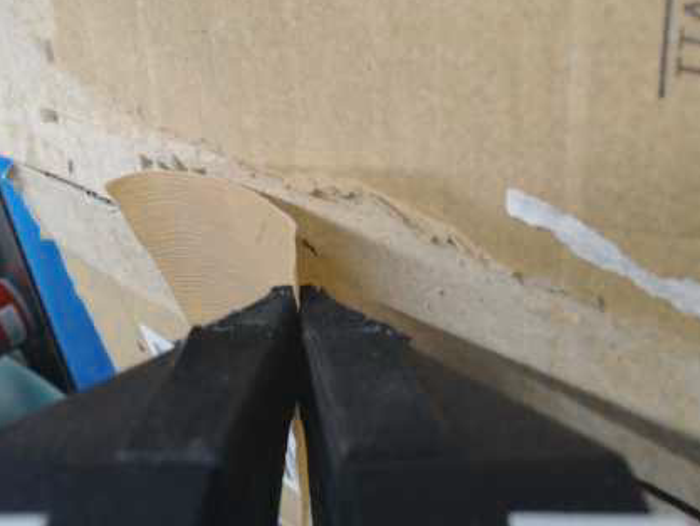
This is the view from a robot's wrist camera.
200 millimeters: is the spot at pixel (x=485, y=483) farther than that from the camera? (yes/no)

no

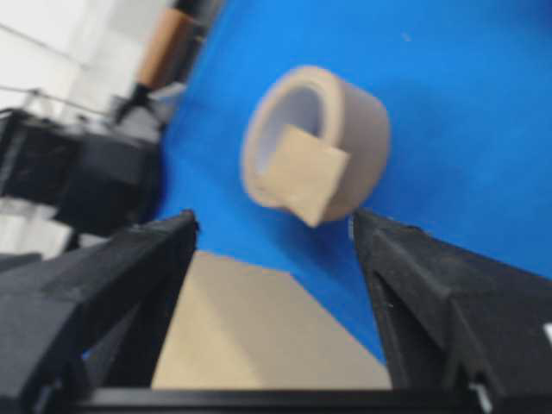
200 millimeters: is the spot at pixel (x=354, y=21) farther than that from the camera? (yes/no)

yes

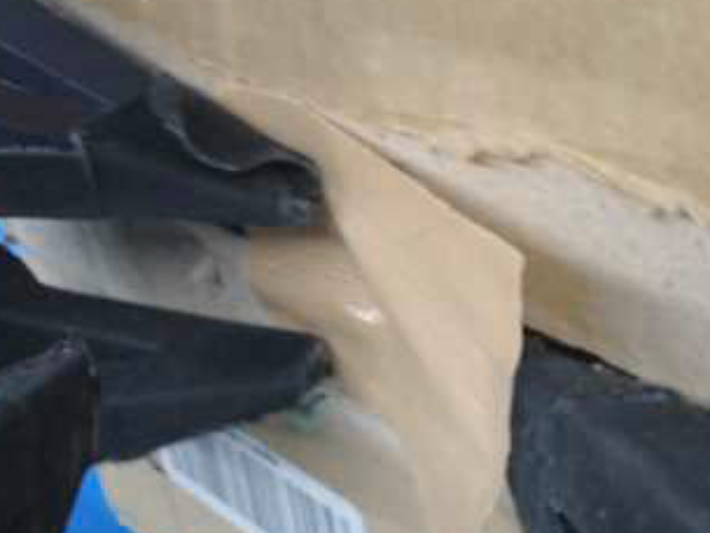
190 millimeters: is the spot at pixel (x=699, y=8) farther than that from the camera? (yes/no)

no

